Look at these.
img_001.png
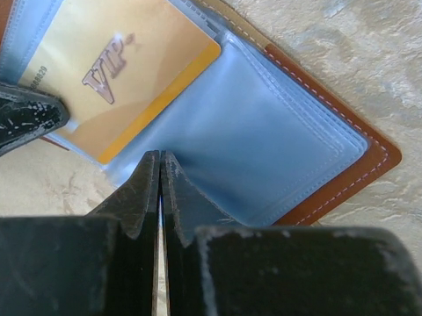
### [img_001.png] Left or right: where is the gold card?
Left

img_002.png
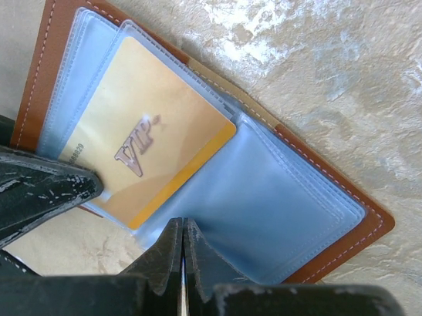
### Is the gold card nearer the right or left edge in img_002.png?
Left

